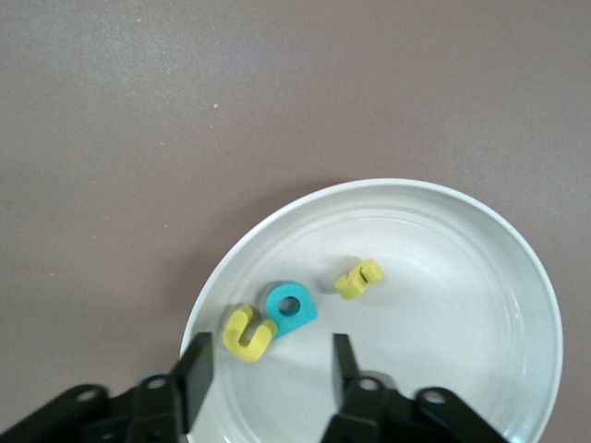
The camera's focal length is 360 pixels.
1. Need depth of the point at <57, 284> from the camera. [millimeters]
181 millimetres
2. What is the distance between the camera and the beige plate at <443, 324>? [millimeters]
206 millimetres
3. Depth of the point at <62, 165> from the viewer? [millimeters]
174 millimetres
